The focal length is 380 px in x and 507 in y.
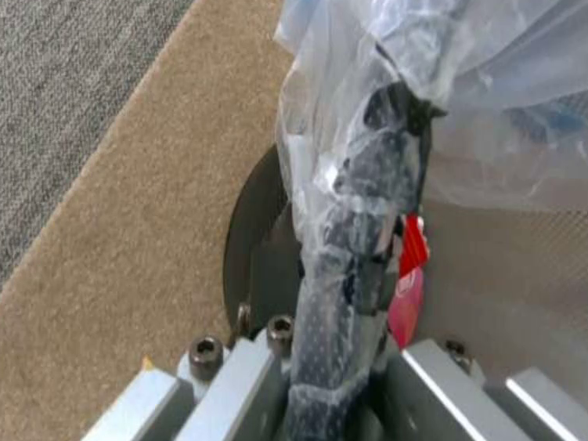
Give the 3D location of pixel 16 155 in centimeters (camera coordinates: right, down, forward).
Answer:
(-27.1, -4.8, 35.6)

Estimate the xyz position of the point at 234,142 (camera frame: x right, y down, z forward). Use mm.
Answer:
(-59, -58, 380)

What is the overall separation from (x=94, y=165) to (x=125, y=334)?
0.414 feet

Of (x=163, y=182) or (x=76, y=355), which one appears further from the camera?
(x=163, y=182)

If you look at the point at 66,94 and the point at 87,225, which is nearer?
the point at 87,225

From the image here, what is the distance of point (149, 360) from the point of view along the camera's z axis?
326 mm

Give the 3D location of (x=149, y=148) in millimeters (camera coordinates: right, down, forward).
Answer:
(-141, -53, 367)

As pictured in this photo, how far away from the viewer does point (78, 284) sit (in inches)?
13.04

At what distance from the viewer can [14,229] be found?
0.341 metres

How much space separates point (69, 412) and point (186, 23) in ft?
0.999

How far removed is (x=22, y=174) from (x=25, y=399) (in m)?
0.160

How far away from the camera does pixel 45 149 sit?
1.184 feet

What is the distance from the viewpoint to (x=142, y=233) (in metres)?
0.349

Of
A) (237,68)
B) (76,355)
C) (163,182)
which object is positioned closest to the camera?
(76,355)

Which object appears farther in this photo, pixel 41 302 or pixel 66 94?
pixel 66 94

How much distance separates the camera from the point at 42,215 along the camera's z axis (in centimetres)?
34.7

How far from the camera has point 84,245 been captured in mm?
339

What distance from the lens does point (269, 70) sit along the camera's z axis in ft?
1.320

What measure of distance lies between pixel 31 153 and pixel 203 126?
0.169m

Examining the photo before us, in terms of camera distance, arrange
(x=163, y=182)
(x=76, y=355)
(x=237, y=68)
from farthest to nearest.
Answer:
(x=237, y=68)
(x=163, y=182)
(x=76, y=355)

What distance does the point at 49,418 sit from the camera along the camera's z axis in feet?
1.002

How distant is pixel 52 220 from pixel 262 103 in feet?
0.719

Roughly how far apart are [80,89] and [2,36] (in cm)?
9.6
